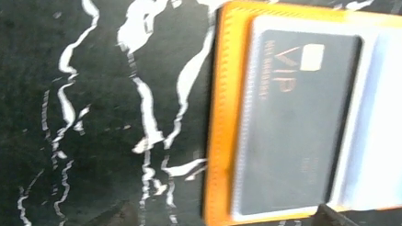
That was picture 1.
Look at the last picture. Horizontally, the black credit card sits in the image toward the right.
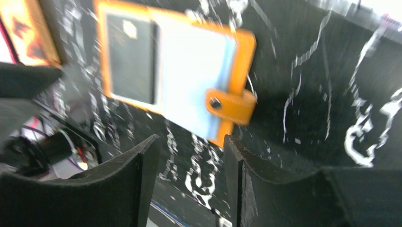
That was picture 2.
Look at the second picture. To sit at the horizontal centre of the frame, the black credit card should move right.
